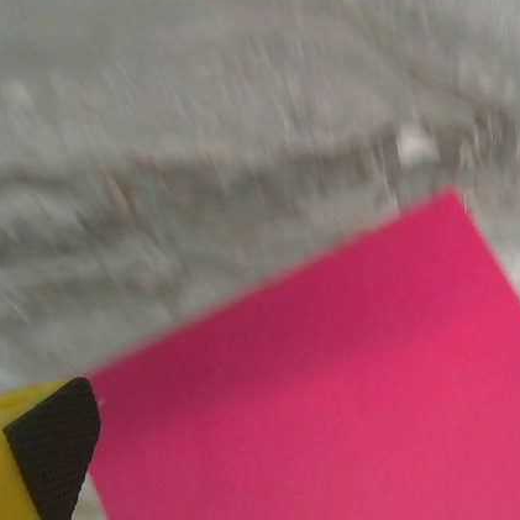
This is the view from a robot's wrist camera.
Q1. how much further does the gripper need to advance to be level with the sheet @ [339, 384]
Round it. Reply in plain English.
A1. Counting only the direction the gripper points, the sheet @ [339, 384] is ahead of the jaw tips by 3 in.

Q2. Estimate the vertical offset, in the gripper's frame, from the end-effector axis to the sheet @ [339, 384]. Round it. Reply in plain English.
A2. The up/down move of the end effector in its own frame that lines it up with the sheet @ [339, 384] is 3 in down.

